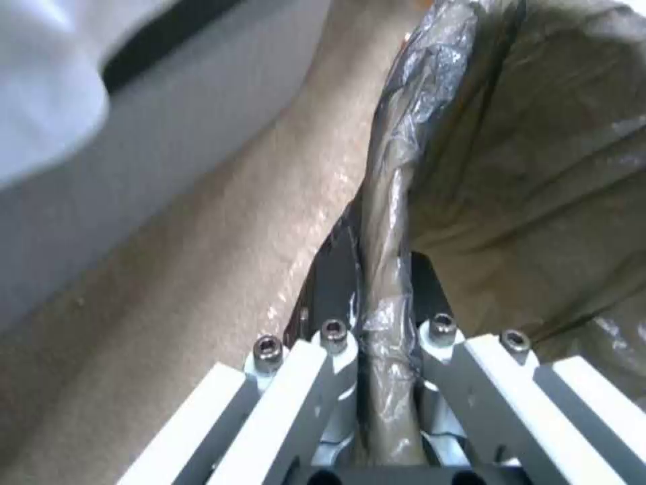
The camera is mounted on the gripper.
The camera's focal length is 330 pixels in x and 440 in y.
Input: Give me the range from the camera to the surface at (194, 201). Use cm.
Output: 43.8
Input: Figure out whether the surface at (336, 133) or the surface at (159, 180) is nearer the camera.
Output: surface at (159, 180)
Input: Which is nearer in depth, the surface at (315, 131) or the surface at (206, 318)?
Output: surface at (206, 318)
